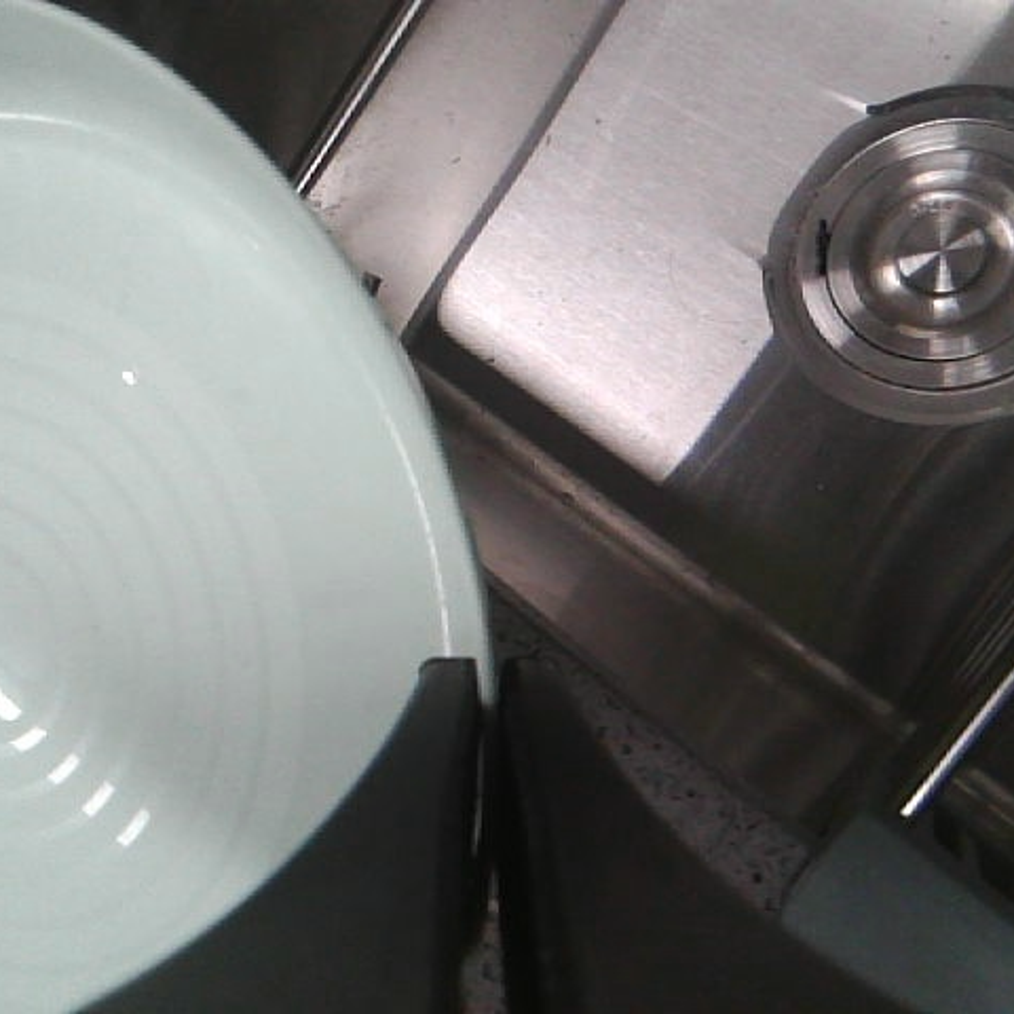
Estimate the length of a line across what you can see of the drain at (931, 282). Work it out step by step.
Real size ≈ 13.7 cm
Edge pixels: (877, 412), (1009, 98)
Apparent size = sqrt((1009 - 877)^2 + (412 - 98)^2) = 341 px
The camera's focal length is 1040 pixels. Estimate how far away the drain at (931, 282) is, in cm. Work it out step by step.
Distance = focal length * real size / apparent size = 1040 * 13.7 / 341 = 41.8 cm
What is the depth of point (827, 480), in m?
0.438
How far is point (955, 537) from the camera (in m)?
0.417
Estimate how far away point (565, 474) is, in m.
0.484
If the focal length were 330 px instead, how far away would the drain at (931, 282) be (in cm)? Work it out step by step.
Distance = focal length * real size / apparent size = 330 * 13.7 / 341 = 13.3 cm
